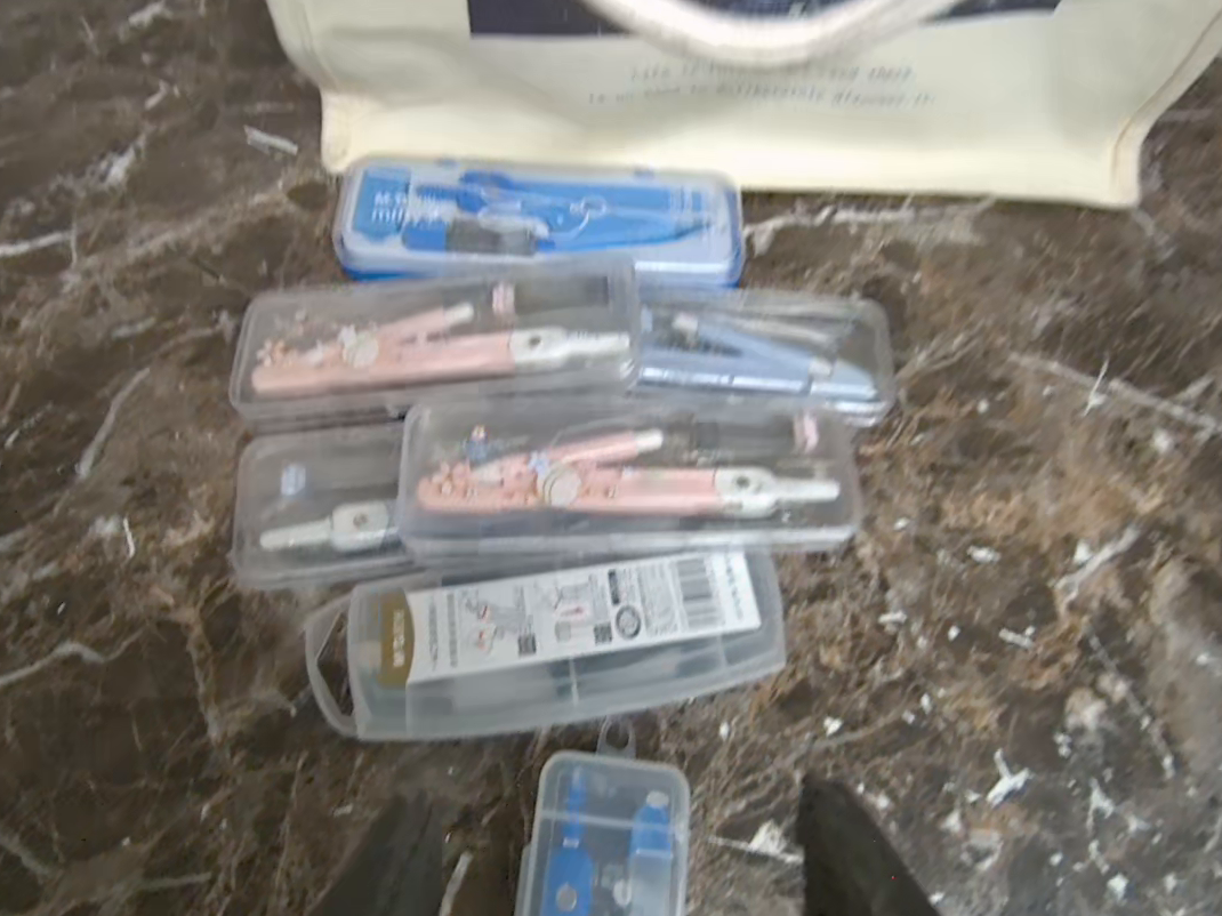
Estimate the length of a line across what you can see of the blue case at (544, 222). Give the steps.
True size ≈ 15.6 cm
Edges: (337, 218), (741, 227)
Size in pixels = √((741 - 337)² + (227 - 218)²) = 404 px
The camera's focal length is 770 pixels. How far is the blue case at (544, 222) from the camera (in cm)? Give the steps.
Depth = focal length × true size / size in pixels = 770 × 15.6 / 404 = 29.7 cm
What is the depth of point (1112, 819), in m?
0.228
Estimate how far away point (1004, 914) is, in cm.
21.4
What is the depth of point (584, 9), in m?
0.261
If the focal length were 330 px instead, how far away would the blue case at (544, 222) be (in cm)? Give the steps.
Depth = focal length × true size / size in pixels = 330 × 15.6 / 404 = 12.7 cm
